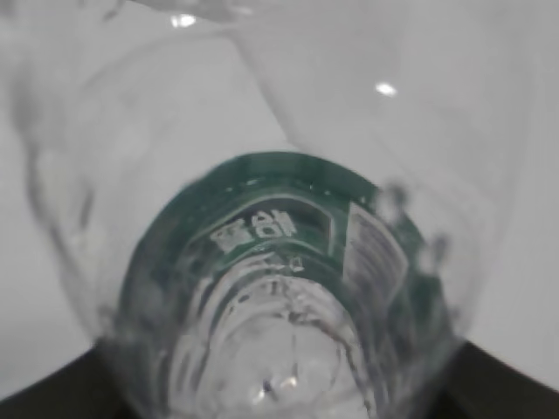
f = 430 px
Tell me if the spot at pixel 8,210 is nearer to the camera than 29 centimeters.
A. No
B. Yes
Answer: A
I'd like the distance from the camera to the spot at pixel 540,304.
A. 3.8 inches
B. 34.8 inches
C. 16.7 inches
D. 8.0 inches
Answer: C
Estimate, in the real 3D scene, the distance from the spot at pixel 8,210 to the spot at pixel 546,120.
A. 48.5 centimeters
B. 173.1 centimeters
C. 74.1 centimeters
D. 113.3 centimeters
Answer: A
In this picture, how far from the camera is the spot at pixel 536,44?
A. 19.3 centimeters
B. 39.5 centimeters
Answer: B
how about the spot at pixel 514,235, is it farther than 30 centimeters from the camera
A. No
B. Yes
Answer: B
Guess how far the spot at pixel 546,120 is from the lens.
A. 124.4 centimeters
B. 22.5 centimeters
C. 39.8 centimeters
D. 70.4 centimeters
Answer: C
